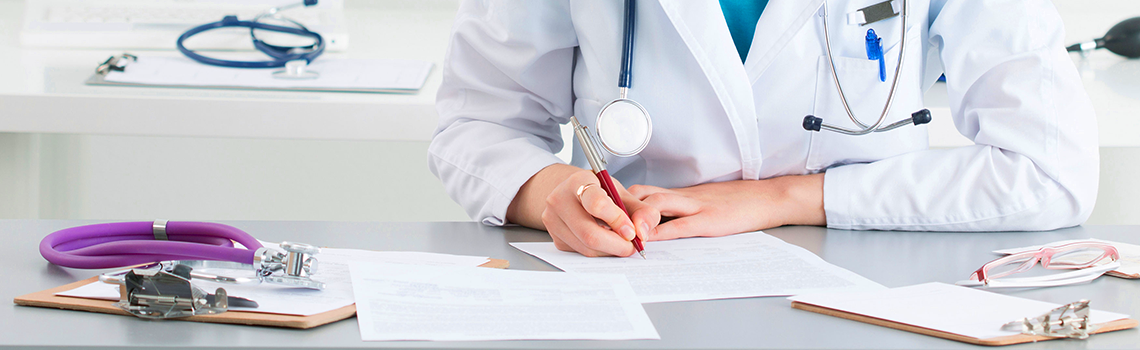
the eyeglasses near (1049, 259) vs the wooden clipboard near (222, 317) depth delta = 209 mm
Euclidean distance the eyeglasses near (1049, 259) to the purple stethoscope on desk near (181, 250) = 701 mm
sensor-to-clipboard with paper near (267, 296) distance = 802 mm
the white paper near (292, 294) distance from lens = 812 mm
measured distance the wooden clipboard near (222, 317) to the clipboard with paper near (267, 296) = 52 mm
